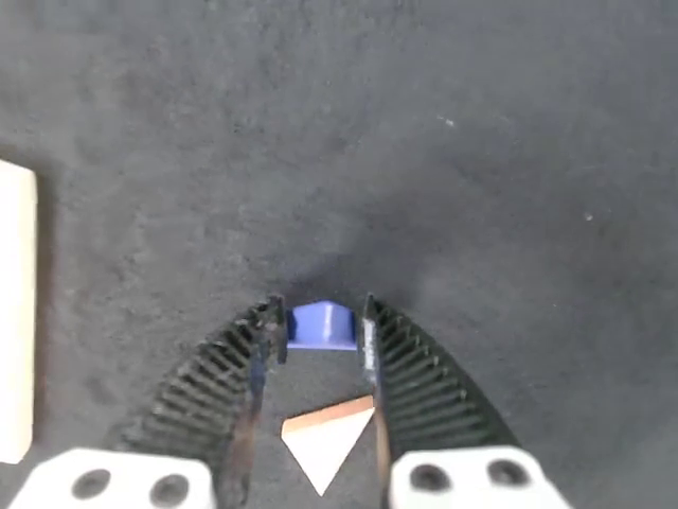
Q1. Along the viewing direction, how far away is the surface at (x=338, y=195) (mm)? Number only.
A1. 139

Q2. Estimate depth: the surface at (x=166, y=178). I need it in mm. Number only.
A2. 139

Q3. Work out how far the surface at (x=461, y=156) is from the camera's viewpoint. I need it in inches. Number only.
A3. 5

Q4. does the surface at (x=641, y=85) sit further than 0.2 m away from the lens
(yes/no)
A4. no

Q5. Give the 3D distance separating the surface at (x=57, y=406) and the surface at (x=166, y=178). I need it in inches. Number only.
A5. 4

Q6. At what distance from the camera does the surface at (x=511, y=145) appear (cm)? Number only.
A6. 13

